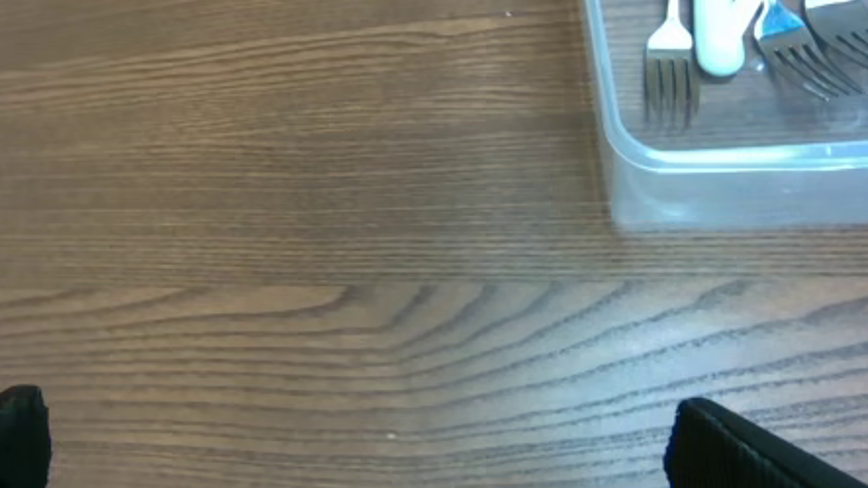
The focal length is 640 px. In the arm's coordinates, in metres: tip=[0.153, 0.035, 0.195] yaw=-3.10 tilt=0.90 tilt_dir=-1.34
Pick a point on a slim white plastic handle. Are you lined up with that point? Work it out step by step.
Slim white plastic handle: pixel (720, 42)
Spot straight below the gripper: (466, 459)
Offset right in the picture ≈ 0.140 m
Offset up in the picture ≈ 0.195 m
Picture right, in the arm's axes = (cos(yaw), sin(yaw)) = (cos(-3.10), sin(-3.10)) = (-0.999, -0.042)
Picture up, in the arm's axes = (-sin(yaw), cos(yaw)) = (0.042, -0.999)
Move = offset right · picture right + offset up · picture up = 0.140 · (-0.999, -0.042) + 0.195 · (0.042, -0.999) = (-0.132, -0.201) m
Goal = tip + move = (0.153, 0.035) + (-0.132, -0.201) = (0.021, -0.166) m
Distance to move = √((-0.132)² + (-0.201)²) = 0.240 m
Lined up (within 0.02 m)? 0.240 ≥ 0.02, so no
